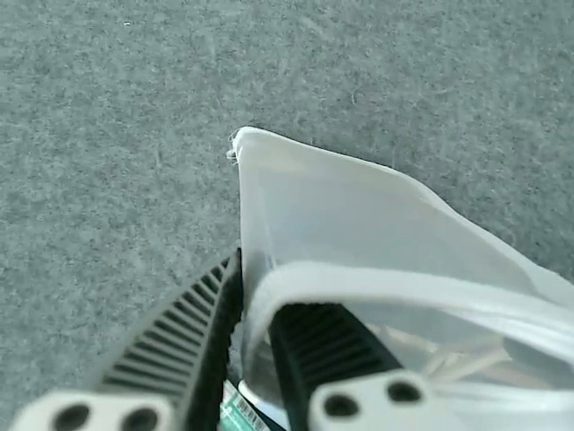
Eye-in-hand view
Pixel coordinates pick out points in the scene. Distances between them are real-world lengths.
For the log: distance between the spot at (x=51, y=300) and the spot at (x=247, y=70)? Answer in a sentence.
The estimated distance from the spot at (x=247, y=70) to the spot at (x=51, y=300) is 0.199 metres.
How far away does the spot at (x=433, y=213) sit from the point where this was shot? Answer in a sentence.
Along the camera's viewing axis, the spot at (x=433, y=213) is 0.275 metres out.
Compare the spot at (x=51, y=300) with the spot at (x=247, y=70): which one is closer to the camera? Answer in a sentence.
For the spot at (x=51, y=300) versus the spot at (x=247, y=70), closer to the camera is the spot at (x=51, y=300).
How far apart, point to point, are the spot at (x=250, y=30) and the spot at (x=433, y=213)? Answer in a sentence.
The direct distance between the spot at (x=250, y=30) and the spot at (x=433, y=213) works out to 0.185 metres.
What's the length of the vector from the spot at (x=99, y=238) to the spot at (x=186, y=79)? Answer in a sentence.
In the real scene, the spot at (x=99, y=238) and the spot at (x=186, y=79) are separated by 0.124 metres, point to point.
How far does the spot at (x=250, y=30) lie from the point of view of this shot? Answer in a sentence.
The spot at (x=250, y=30) lies at roughly 0.298 metres from the camera.
